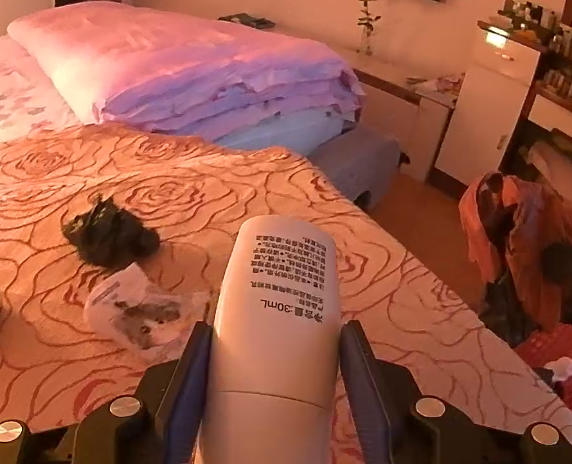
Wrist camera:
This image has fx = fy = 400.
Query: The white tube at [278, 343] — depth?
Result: 4.2 in.
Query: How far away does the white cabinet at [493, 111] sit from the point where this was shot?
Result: 54.9 in.
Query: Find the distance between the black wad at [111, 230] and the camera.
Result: 9.9 in.
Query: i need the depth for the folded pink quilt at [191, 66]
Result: 32.1 in.
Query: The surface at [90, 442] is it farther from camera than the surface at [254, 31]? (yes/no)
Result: No.
